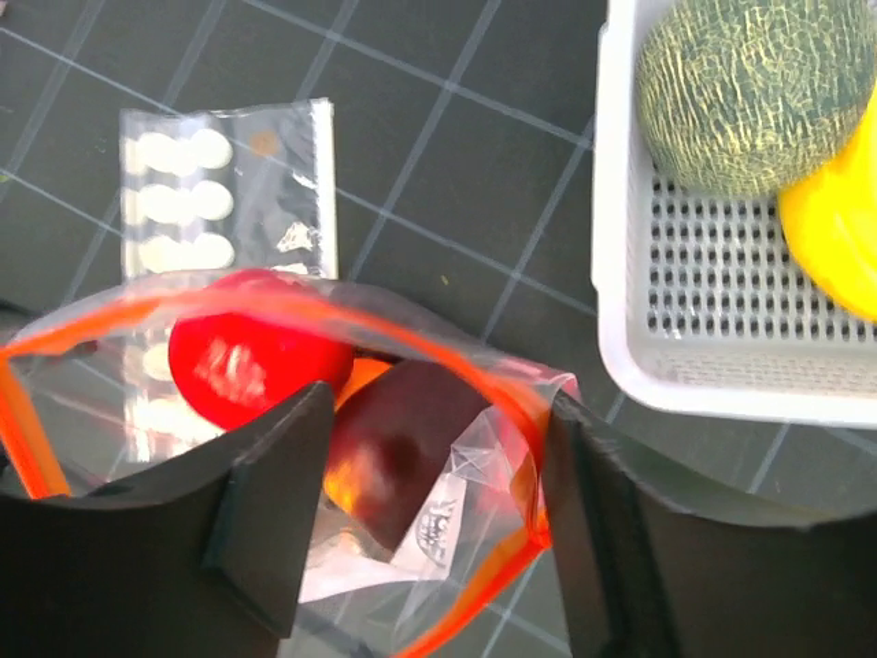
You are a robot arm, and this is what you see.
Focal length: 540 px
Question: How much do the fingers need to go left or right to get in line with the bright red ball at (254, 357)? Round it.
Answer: I'd say 7 centimetres to the left.

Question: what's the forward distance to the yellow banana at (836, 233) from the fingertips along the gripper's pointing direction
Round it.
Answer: The yellow banana at (836, 233): 15 centimetres.

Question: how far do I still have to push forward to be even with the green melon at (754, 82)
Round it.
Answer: Roughly 17 centimetres ahead of the tips.

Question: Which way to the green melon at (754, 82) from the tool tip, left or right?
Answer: right

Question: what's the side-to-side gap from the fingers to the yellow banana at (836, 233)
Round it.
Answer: Should be 22 centimetres to the right.

